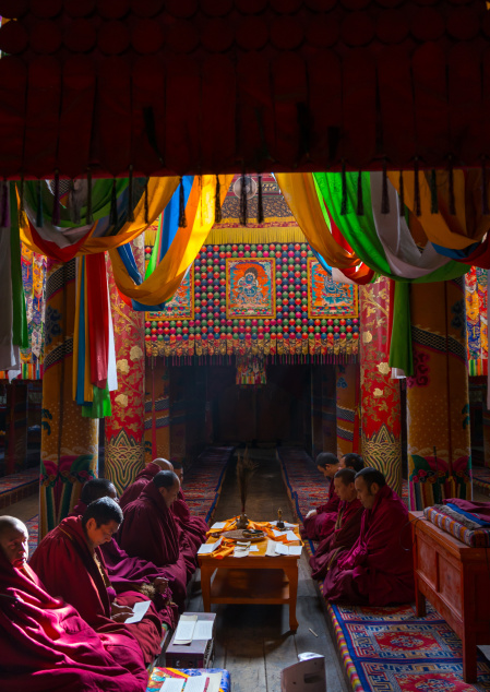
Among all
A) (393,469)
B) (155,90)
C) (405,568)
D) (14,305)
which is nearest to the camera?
(155,90)

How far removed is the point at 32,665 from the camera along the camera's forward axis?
269 cm

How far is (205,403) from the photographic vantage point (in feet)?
56.5

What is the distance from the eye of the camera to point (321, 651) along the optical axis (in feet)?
14.0

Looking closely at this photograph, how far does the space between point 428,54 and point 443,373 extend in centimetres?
296

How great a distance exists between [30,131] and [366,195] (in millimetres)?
1846

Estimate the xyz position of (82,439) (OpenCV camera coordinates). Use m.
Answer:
(-1.49, 0.86, 5.35)

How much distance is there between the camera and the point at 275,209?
909cm

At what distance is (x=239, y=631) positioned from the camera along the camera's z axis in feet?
15.3

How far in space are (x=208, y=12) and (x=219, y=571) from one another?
16.1 feet

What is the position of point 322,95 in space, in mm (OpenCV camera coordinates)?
(358, -1157, 2703)

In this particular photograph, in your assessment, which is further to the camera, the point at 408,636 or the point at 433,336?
the point at 433,336

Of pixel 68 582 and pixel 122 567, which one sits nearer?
pixel 68 582

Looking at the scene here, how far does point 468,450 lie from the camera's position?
16.7 feet

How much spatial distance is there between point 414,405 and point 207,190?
2568 mm

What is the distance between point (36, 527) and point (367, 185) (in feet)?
21.8

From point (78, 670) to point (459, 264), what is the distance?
121 inches

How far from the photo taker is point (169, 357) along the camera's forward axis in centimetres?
980

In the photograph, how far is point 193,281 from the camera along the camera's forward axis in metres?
8.94

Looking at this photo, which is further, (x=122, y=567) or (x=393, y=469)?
(x=393, y=469)

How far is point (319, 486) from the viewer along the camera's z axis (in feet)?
34.4

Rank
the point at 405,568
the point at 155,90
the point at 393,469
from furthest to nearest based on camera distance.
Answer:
the point at 393,469 → the point at 405,568 → the point at 155,90

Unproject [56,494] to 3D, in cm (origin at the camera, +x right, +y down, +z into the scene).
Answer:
(-170, 134, 525)
